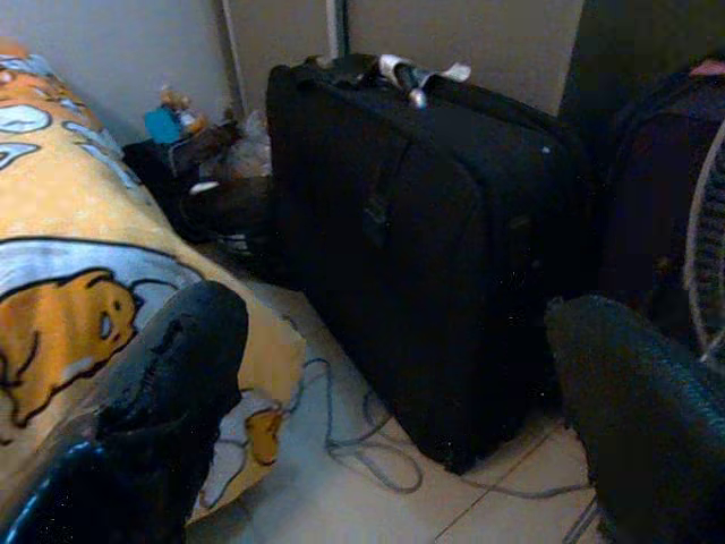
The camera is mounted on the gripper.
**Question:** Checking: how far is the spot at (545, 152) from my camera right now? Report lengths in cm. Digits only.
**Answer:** 53.7

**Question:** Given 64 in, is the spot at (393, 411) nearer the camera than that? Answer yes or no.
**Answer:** yes

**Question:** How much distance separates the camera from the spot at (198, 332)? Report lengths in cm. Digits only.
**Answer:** 7.7

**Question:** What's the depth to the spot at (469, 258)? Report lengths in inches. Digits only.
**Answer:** 20.7

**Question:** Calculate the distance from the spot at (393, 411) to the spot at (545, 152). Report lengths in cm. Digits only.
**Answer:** 52.5

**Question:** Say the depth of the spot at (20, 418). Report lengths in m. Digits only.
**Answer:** 0.445

